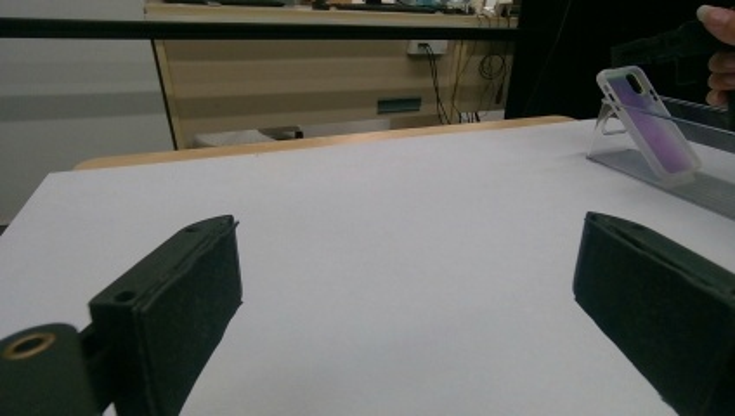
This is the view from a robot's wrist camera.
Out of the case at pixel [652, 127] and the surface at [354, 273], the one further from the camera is the case at pixel [652, 127].
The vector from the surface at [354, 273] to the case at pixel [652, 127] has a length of 36.6 cm.
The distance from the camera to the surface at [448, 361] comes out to 19.4 cm.
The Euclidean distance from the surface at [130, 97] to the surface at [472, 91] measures 139.0 cm.
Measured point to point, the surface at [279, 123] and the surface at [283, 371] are 141.9 cm apart.
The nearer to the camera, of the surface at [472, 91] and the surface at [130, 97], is the surface at [130, 97].
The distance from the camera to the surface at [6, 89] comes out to 111.0 cm.
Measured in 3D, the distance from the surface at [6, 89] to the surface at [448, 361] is 150.7 cm.
